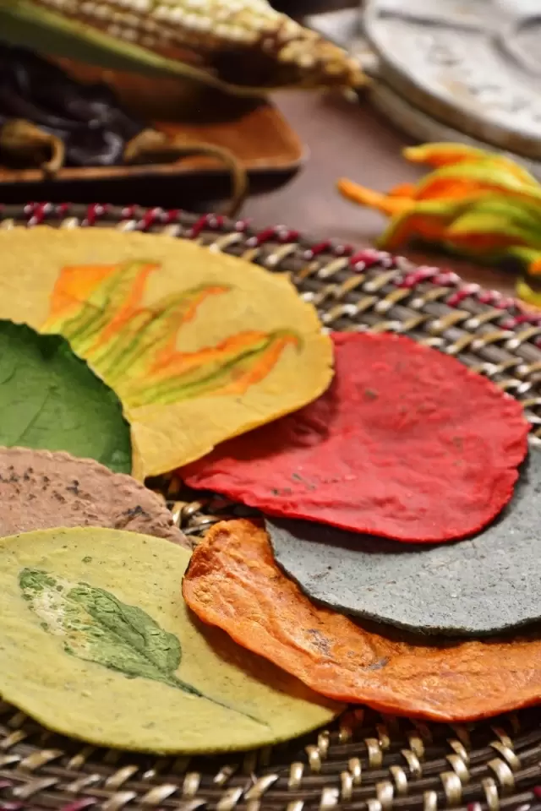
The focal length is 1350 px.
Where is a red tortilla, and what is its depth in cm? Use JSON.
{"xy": [381, 447], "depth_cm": 48.9}
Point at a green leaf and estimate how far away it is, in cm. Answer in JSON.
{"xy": [106, 629], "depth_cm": 40.6}
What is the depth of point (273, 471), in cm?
47.3
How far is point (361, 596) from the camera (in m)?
0.427
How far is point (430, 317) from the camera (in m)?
0.559
